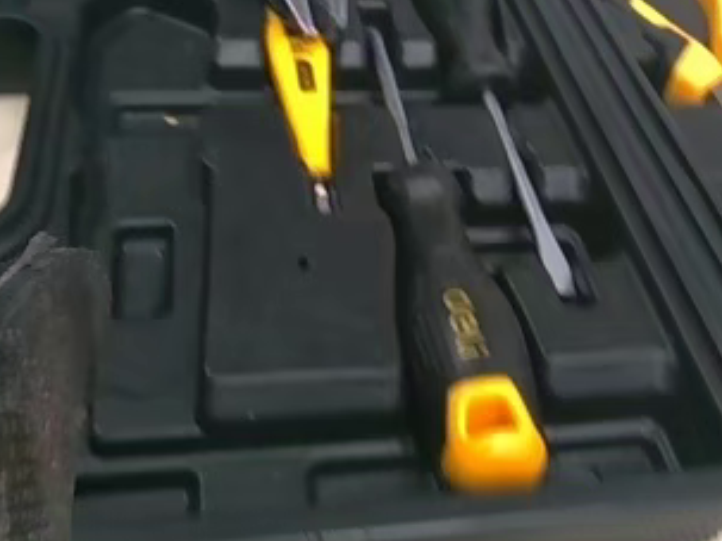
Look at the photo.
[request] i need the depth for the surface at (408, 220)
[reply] 218 mm
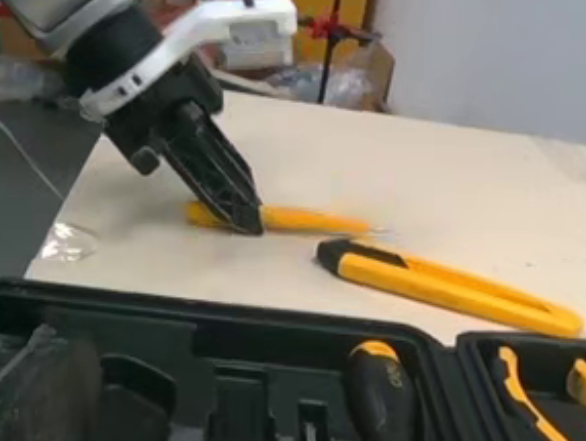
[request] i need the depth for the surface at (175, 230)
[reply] 452 mm
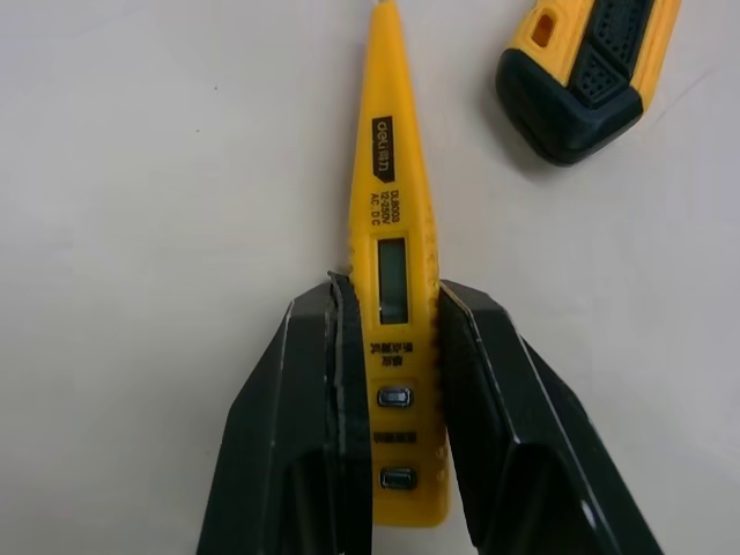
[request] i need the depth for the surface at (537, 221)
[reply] 110 mm
